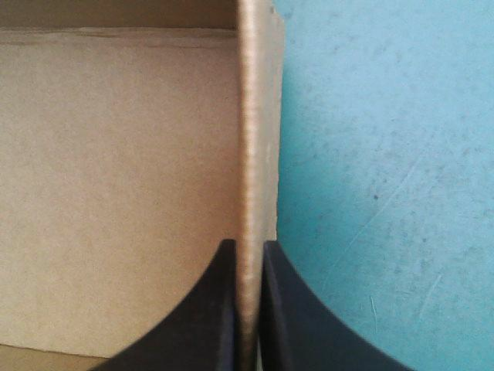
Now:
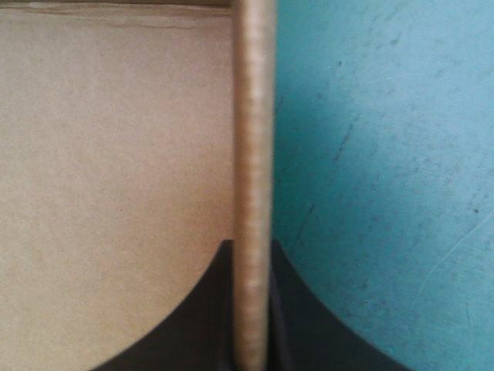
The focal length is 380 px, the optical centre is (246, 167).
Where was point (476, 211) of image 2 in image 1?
[376, 197]
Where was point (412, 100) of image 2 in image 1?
[307, 80]
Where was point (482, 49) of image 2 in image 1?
[375, 20]
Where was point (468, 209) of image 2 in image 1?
[368, 196]
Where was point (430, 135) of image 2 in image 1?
[327, 118]
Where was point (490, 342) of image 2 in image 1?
[398, 337]
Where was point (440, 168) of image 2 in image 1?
[339, 153]
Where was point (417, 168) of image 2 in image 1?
[315, 154]
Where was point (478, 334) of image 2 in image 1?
[385, 329]
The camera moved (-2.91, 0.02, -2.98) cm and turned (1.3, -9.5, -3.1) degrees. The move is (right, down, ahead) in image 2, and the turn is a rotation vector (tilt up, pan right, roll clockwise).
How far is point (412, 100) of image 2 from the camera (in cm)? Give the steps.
In image 1: (307, 80)
Lens distortion: small
Corrected for the turn = (307, 80) rotated by (-1.3, 9.5, 3.1) degrees = (378, 91)
Disparity in x = 378 - 412 = -34 px
Pixels from centre = 378 - 246 = 132 px
Depth = (focal length * move right - pixels from centre * move ahead) / disparity = (380 * (-2.91) - 132 * (-2.98)) / (-34) = (-1105.8 - (-393.36)) / (-34) = -712.44 / (-34) = 21.0 cm
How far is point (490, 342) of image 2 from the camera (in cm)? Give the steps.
In image 1: (398, 337)
Lens distortion: small
Corrected for the turn = (398, 337) rotated by (-1.3, 9.5, 3.1) degrees = (468, 373)
Disparity in y = 373 - 342 = 31 px
Pixels from centre = 373 - 167 = 206 px
Depth = (focal length * move down - pixels from centre * move ahead) / disparity = (380 * 0.02 - 206 * (-2.98)) / 31 = (7.6 - (-613.88)) / 31 = 621.48 / 31 = 20.0 cm
